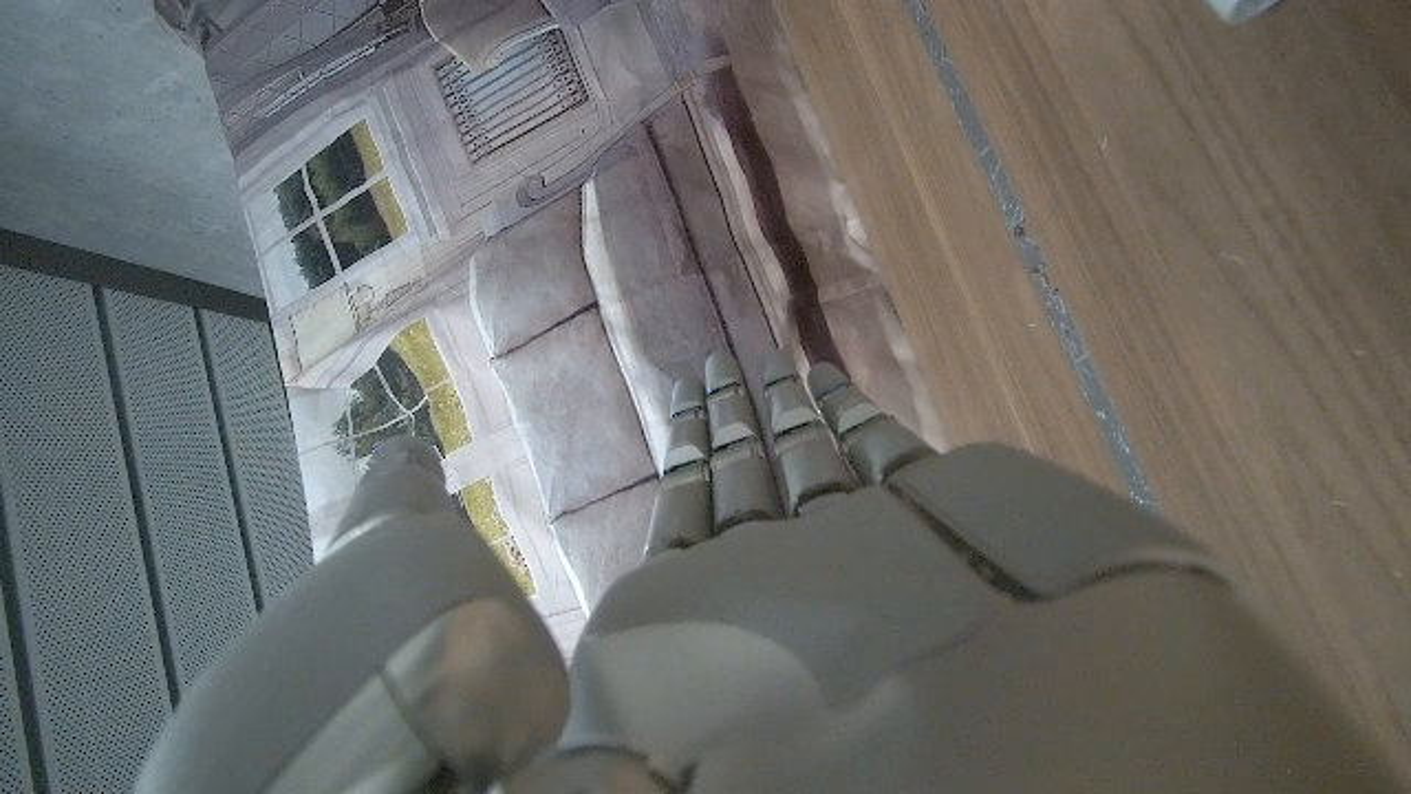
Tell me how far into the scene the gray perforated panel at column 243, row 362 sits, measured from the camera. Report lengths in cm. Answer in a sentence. The gray perforated panel at column 243, row 362 sits about 138.4 cm away.
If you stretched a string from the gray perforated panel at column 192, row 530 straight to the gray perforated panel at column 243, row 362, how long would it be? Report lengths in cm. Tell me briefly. Approximately 45.1 cm.
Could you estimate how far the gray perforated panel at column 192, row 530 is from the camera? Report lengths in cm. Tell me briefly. 116.4 cm.
